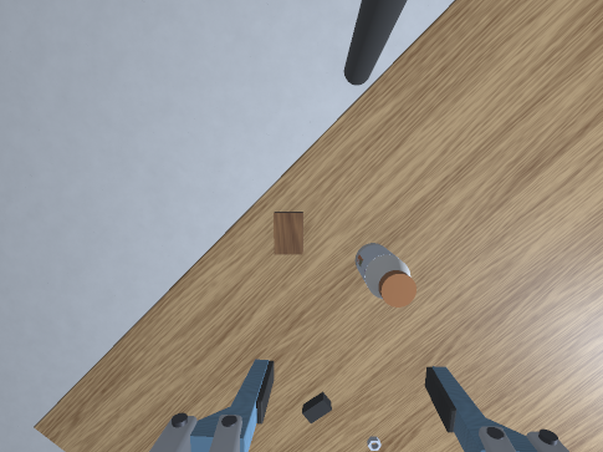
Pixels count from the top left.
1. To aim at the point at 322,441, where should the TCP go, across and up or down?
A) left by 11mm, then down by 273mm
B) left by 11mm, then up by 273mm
A
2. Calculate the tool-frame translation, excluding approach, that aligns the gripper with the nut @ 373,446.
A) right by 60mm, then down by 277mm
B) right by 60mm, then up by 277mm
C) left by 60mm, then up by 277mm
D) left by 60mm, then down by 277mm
A
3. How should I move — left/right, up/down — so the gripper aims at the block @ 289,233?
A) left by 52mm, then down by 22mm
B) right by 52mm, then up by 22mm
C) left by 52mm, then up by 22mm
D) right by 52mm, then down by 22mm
C
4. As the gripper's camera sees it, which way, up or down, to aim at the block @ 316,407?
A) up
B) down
B
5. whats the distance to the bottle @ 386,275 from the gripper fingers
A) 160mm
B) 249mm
A
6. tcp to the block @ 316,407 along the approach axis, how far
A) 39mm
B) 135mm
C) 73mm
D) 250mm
D
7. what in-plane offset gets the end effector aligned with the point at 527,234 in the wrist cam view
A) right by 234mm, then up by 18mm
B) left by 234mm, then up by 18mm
A
